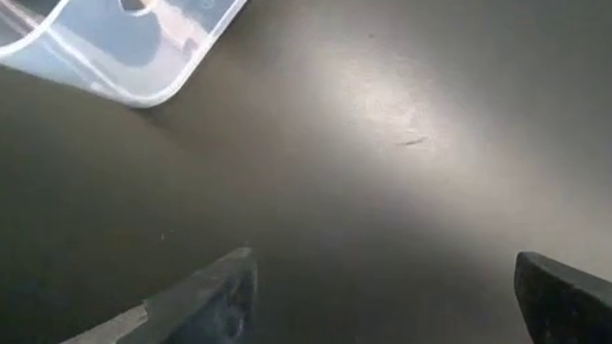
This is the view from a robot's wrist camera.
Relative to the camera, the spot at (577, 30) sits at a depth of 18.6 centimetres.
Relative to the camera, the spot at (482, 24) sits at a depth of 19.5 centimetres.
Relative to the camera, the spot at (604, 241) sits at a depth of 17.1 centimetres.
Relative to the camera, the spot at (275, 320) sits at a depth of 19.5 centimetres.
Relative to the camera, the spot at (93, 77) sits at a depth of 17.1 centimetres.
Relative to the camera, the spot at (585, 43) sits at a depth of 18.4 centimetres.
